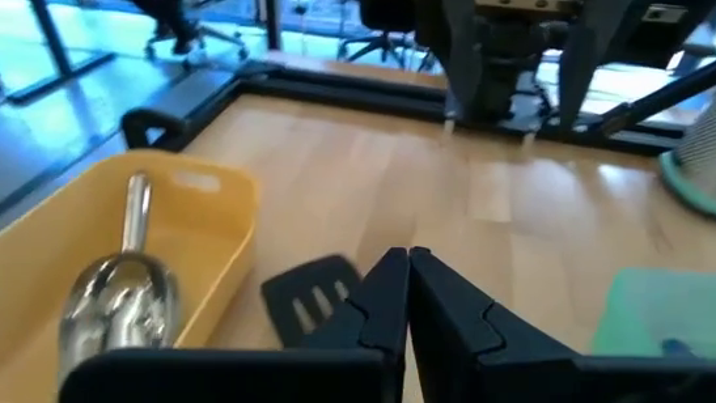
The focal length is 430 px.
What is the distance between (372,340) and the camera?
61mm

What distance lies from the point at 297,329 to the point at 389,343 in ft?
0.794

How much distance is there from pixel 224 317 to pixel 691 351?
0.363m

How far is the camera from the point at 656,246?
415 mm

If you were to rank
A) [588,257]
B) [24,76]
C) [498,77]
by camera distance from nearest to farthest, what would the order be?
[588,257], [498,77], [24,76]

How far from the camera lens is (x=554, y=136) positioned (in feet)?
1.838

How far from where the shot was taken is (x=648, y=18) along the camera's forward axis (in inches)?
9.16

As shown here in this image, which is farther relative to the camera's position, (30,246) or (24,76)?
(24,76)

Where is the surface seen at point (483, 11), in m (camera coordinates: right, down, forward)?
(0.075, -0.113, 0.248)

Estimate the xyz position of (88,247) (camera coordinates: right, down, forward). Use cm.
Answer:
(-21.5, 3.7, 33.9)

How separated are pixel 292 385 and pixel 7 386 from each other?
0.345 meters

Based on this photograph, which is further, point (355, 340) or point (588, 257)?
point (588, 257)

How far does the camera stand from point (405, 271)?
8.9cm

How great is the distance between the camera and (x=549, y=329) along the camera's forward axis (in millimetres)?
334

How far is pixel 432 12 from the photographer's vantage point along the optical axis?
0.758 ft

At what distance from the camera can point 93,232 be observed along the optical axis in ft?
1.122

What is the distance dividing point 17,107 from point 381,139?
2493 mm

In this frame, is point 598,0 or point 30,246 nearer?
point 598,0

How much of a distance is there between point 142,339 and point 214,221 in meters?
0.125

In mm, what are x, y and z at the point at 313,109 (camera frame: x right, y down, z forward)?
(-64, -132, 605)

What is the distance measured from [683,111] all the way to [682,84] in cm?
13.9

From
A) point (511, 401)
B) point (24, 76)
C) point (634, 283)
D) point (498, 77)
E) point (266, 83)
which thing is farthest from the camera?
point (24, 76)

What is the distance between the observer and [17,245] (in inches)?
11.37
